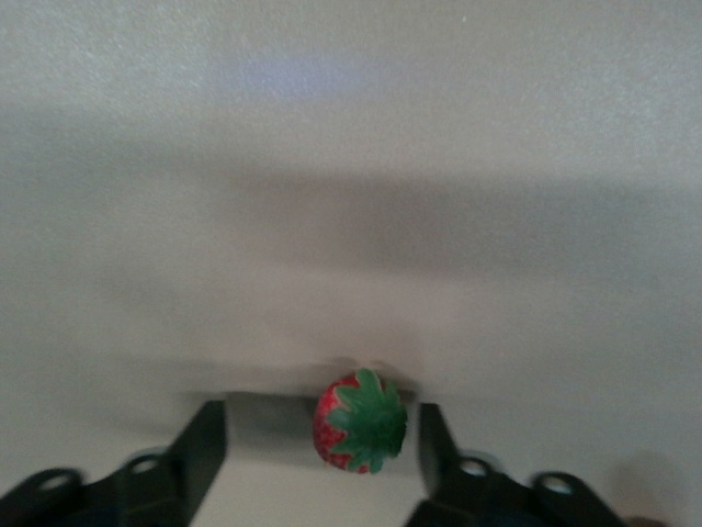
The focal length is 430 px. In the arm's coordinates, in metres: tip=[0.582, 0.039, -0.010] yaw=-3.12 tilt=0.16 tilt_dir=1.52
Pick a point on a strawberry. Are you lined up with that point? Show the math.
Strawberry: at (359, 427)
Where the gripper would land: (325, 419)
Gap right in the picture ≈ 0.012 m
Gap up in the picture ≈ 0.014 m
Picture right, in the arm's axes = (cos(yaw), sin(yaw)) = (cos(-3.12), sin(-3.12)) = (-1.000, -0.022)
Picture up, in the arm's axes = (-sin(yaw), cos(yaw)) = (0.022, -1.000)
Move = gap right × picture right + gap up × picture up = 0.012 × (-1.000, -0.022) + 0.014 × (0.022, -1.000) = (-0.012, -0.014) m
New position = tip + move = (0.582, 0.039) + (-0.012, -0.014) = (0.570, 0.025) m
Distance to move = √((-0.012)² + (-0.014)²) = 0.018 m
Lined up (within 0.02 m)? 0.018 < 0.02, so yes
